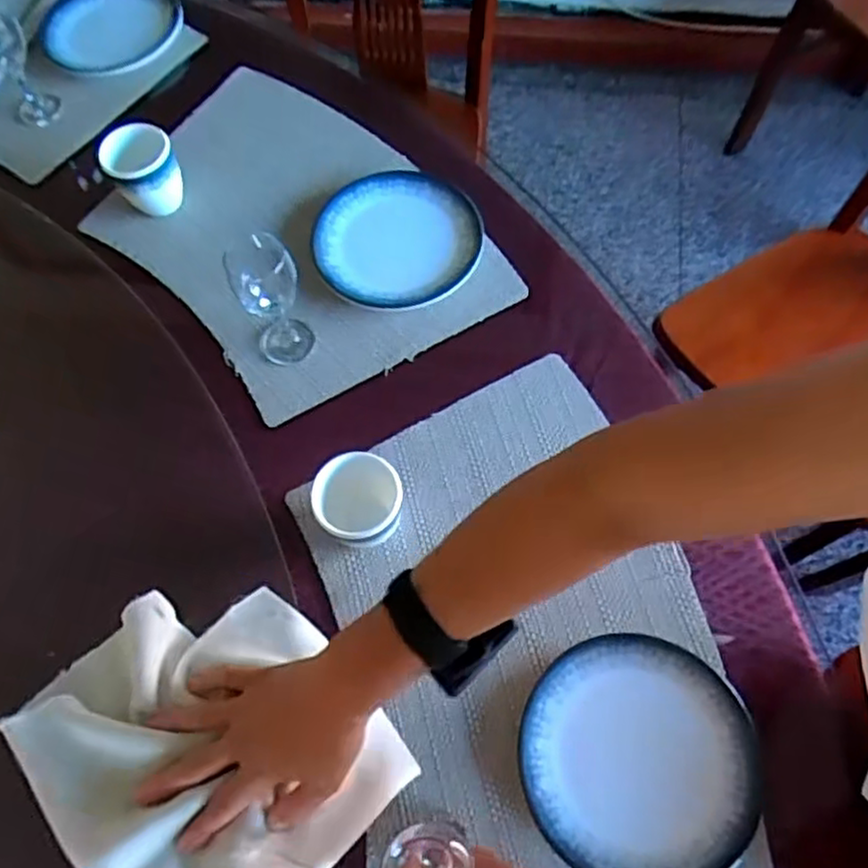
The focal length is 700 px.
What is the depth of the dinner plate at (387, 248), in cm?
73.5
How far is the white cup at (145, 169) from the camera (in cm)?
74.1
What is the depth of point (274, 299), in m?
0.619
